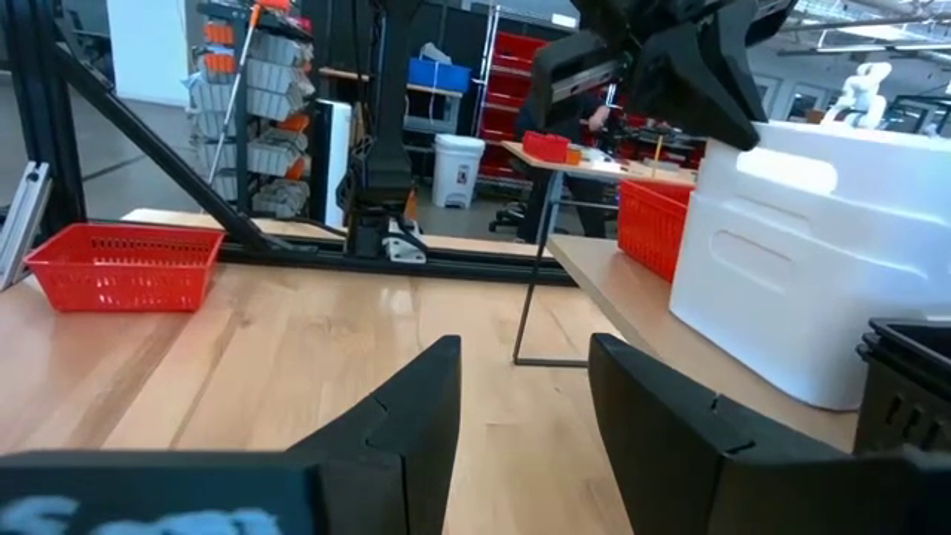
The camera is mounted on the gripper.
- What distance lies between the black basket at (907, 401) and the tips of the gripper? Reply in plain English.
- Approximately 16.6 cm.
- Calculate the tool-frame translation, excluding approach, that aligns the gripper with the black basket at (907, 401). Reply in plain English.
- Move the gripper 14.9 cm right and 5.2 cm down.
